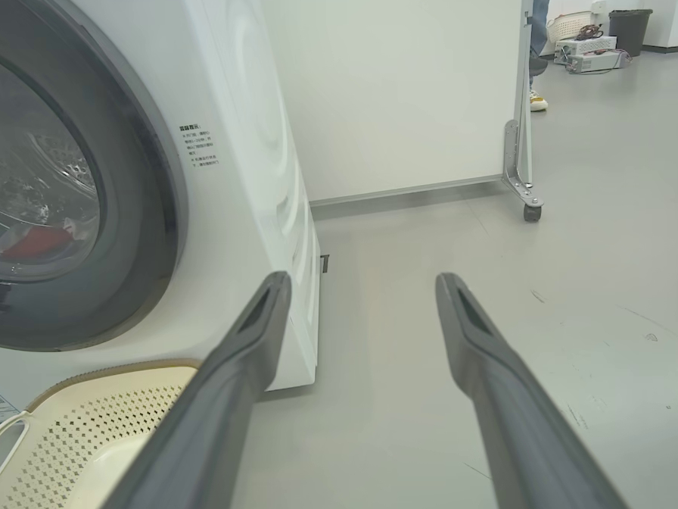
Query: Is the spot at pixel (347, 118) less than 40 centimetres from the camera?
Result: No
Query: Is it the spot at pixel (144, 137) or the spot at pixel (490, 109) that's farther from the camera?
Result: The spot at pixel (490, 109)
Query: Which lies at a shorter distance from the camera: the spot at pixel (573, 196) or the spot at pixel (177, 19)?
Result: The spot at pixel (177, 19)
